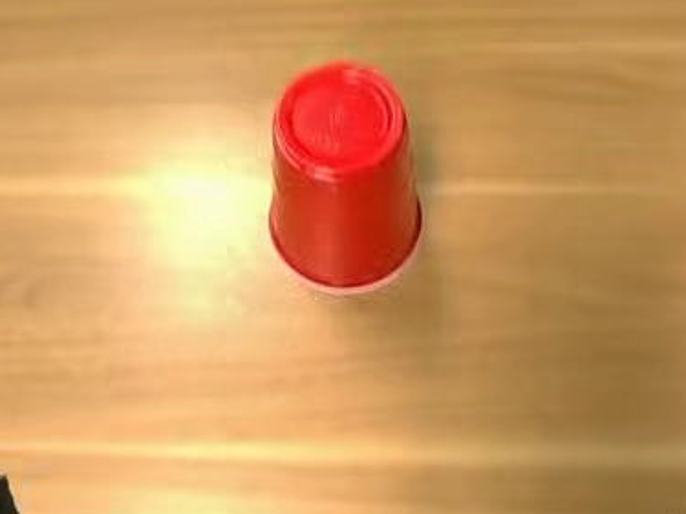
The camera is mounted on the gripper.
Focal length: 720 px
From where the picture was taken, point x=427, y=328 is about 42 centimeters away.
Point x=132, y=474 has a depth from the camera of 39 centimeters.
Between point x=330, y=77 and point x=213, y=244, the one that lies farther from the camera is point x=213, y=244.
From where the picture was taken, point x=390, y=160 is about 34 centimeters away.
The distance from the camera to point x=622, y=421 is 39 centimeters.
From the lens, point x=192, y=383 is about 41 centimeters away.
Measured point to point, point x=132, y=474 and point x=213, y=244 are 14 centimeters apart.
